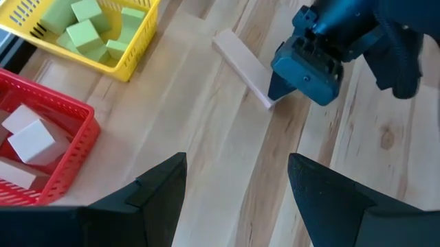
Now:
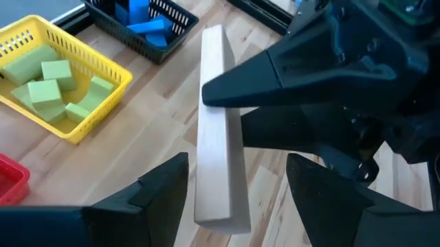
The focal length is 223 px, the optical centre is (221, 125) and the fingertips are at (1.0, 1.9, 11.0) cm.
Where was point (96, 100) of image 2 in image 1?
[132, 31]
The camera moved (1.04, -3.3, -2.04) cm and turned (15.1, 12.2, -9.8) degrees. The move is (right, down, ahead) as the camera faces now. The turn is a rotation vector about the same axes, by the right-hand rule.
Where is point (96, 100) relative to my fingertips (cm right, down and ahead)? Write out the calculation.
Match in image 1: (132, 31)
Lens distortion: small
Corrected for the turn = (132, 31) rotated by (-15.1, -12.2, 9.8) degrees = (95, 71)
Shift in y = 71 - 100 = -29 px
Pixels from centre = 71 - 125 = -54 px
Depth = (focal length * move down - pixels from centre * move ahead) / shift = (223 * (-3.3) - (-54) * (-2.04)) / (-29) = (-735.9 - 110.16) / (-29) = -846.06 / (-29) = 29.2 cm
Right of the camera = (x - centre x) * depth / focal length = (96 - 221) * 29.2 / 223 = -16.4 cm
Down from the camera = (y - centre y) * depth / focal length = (100 - 125) * 29.2 / 223 = -3.3 cm
From the fingertips = (right, down, depth) - fingertips = (-16.4, -3.3, 29.2) - (1.0, 1.9, 11.0) = (-17.4, -5.2, 18.2) cm
Would the fingertips close on that exact spot? no
